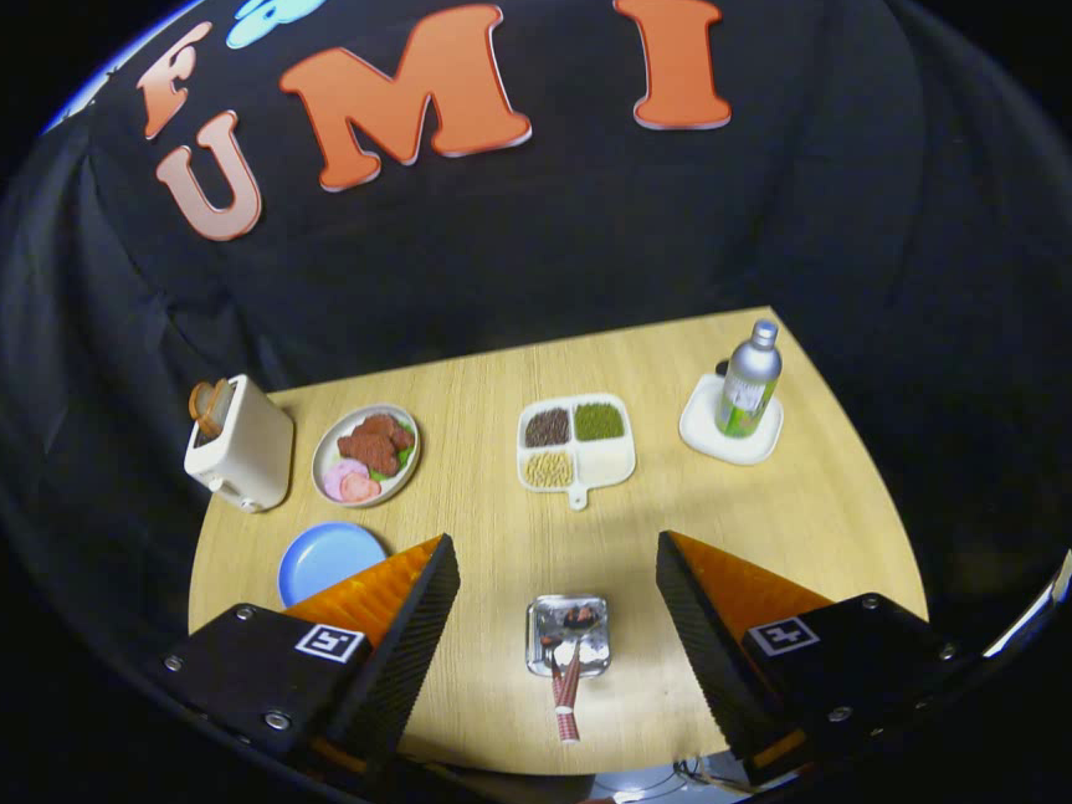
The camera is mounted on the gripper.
- Quick one: is the white divided tray located at <598, 459> under 20 cm wide?
= yep
- What's the range from the camera to the small silver plate located at <548, 633>? (Unit: centimetres) Digits only.
= 31.9
- What depth would a depth sensor at the camera report for the small white dish located at <729, 449>? (Unit: centimetres) Digits only.
= 49.0
